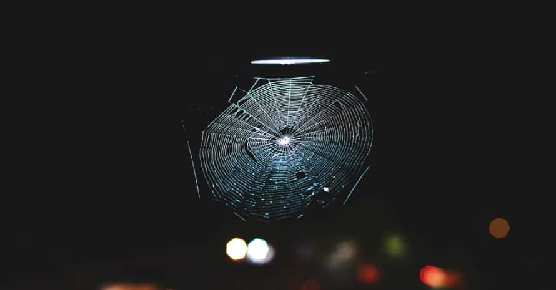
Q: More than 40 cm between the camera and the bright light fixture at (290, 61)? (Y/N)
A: Y
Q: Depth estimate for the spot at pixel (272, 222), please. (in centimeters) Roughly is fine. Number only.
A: 72
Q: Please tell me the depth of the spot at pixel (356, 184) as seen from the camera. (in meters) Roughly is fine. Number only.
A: 0.72
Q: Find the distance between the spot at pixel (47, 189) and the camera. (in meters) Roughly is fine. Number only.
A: 0.59
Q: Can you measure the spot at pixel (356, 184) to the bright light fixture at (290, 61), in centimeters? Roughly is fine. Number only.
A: 30
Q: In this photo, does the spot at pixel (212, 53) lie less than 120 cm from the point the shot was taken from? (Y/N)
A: Y
